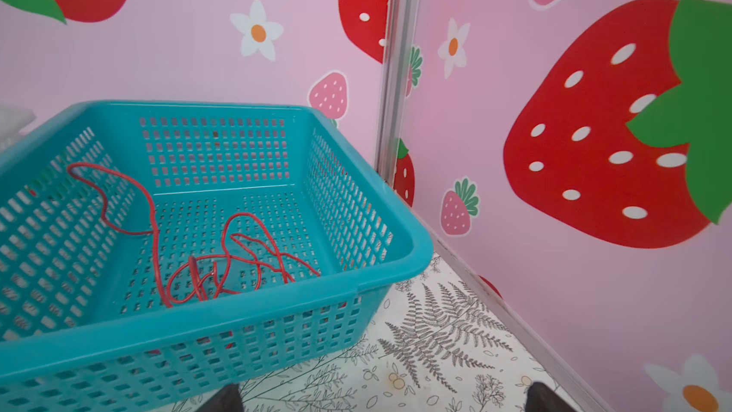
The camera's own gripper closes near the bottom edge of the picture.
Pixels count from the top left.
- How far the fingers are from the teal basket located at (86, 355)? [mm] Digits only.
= 107
